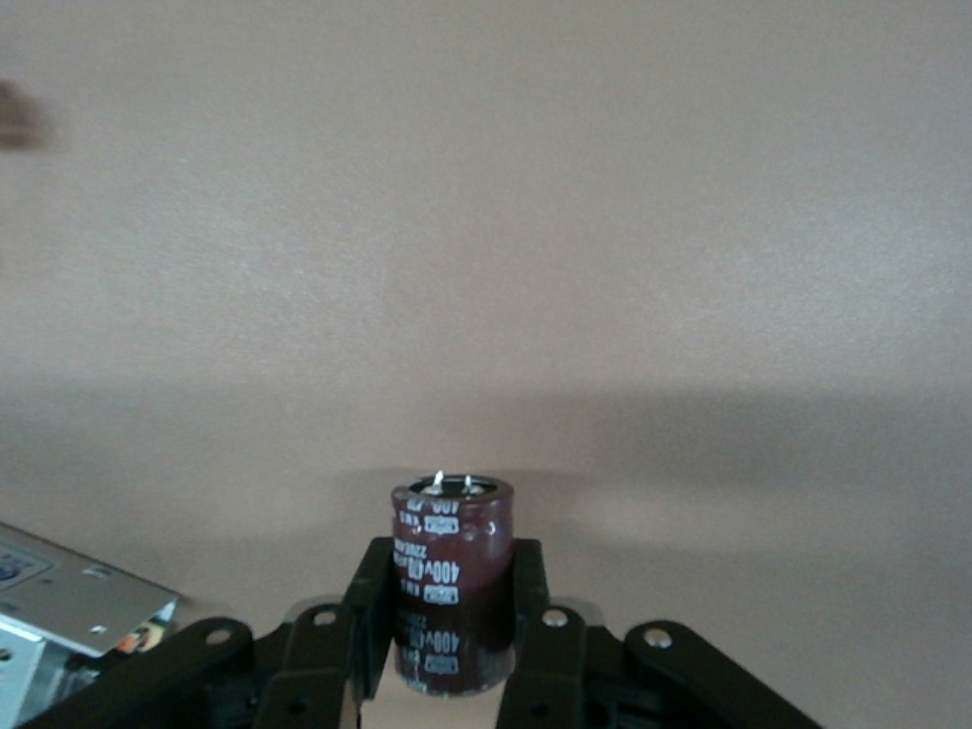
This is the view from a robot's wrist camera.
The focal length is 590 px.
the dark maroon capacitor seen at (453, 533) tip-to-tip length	2.0 inches
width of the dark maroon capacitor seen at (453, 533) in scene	1.0 inches
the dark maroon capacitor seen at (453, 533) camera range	5.1 inches
